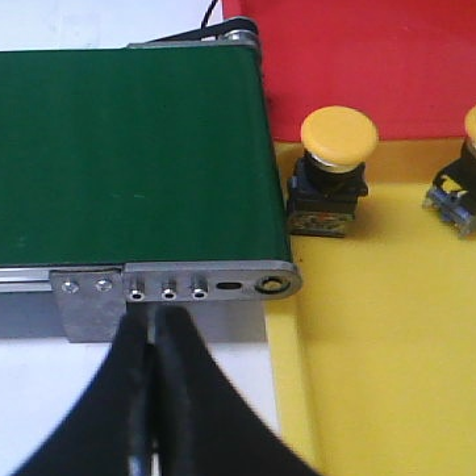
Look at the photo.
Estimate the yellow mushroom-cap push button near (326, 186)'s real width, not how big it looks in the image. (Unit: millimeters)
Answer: I'd say 36 millimeters.
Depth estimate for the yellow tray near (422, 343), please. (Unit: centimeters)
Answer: Close to 33.5 centimeters.
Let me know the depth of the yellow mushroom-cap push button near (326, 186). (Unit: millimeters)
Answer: Depth: 343 millimeters.
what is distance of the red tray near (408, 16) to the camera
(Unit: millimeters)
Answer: The depth is 505 millimeters.
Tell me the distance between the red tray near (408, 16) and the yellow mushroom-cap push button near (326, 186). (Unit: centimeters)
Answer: Roughly 23.4 centimeters.
